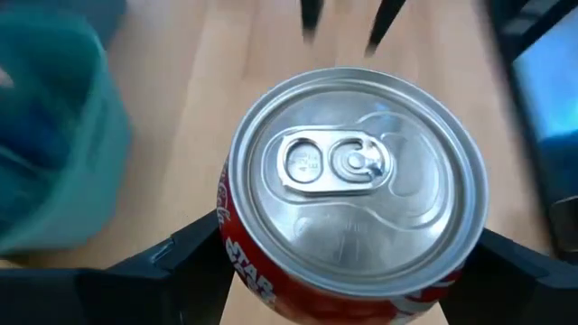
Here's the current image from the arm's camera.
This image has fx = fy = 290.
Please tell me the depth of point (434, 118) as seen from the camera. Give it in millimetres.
75 millimetres

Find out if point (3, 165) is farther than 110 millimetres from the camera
yes

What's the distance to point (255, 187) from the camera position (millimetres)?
68 millimetres

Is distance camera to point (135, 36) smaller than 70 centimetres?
yes

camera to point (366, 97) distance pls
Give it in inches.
3.1 inches

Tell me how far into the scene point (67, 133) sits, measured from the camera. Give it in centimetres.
20.9 centimetres

